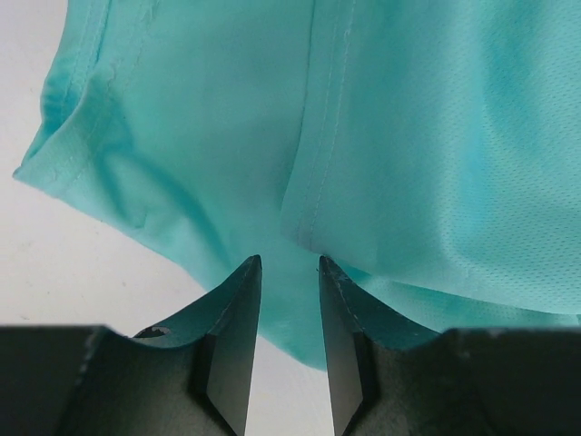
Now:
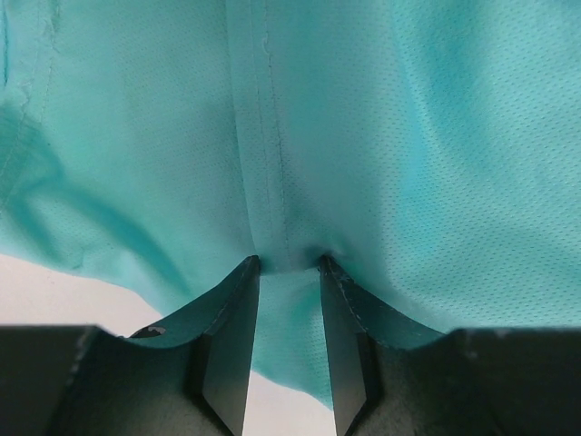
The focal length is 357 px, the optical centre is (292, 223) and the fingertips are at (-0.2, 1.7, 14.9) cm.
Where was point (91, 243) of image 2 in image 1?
[154, 206]
